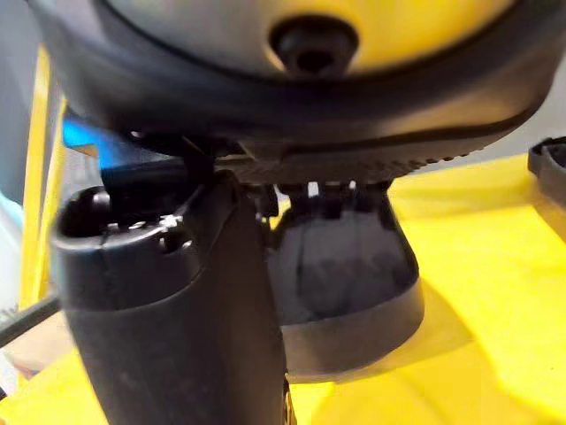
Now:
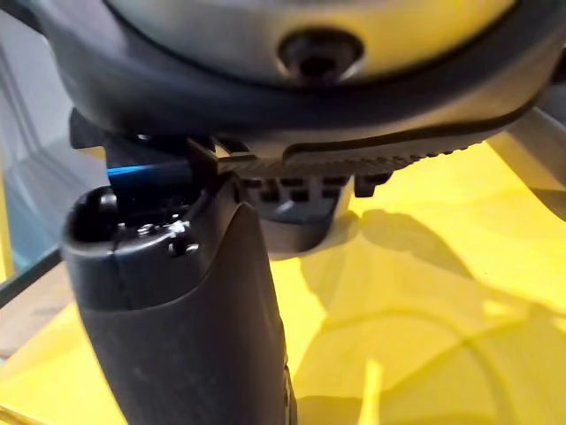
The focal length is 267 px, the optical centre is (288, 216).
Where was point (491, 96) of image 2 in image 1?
on the gripper
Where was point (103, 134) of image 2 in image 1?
on the gripper
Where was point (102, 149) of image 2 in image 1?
on the gripper
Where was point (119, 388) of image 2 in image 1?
on the gripper
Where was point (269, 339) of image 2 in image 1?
on the gripper
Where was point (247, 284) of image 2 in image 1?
on the gripper
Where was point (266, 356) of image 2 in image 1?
on the gripper
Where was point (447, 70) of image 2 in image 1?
on the gripper
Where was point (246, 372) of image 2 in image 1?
on the gripper
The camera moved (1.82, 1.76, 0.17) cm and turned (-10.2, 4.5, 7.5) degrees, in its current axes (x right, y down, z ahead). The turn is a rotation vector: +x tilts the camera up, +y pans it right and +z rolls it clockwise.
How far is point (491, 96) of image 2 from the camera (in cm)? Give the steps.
In image 1: it moves with the camera, so can't triangulate
Depth ≈ 5.6 cm
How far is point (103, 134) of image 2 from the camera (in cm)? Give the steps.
In image 1: it moves with the camera, so can't triangulate
Depth ≈ 6.2 cm
